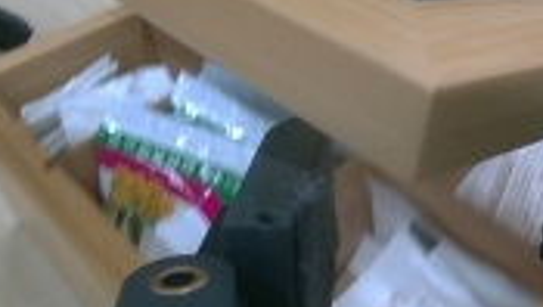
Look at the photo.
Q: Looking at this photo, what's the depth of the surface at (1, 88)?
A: 26.9 cm
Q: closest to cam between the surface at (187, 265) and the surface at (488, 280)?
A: the surface at (187, 265)
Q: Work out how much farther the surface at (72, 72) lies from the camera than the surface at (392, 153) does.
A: 20.9 cm
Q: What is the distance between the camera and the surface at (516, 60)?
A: 7.6 cm
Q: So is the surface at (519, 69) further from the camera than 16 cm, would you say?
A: no
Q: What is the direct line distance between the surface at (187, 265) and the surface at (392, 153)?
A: 2.4 cm
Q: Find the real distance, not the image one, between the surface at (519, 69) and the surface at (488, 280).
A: 11.2 cm
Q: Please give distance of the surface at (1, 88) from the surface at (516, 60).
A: 23.1 cm
